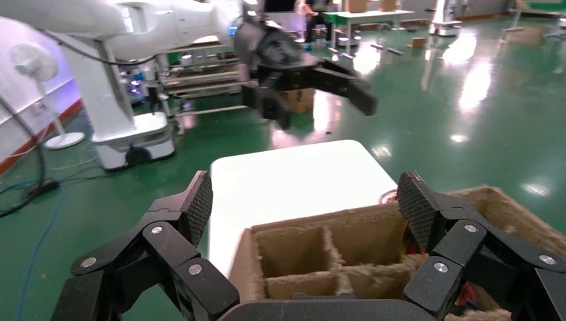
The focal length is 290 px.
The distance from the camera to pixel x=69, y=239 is 1337 mm.
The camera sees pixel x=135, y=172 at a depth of 1787 mm.
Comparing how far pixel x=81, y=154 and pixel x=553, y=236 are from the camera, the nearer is pixel x=553, y=236.
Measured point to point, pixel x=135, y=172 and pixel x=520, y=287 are 1969 mm apart.
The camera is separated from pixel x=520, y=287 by 88 mm.
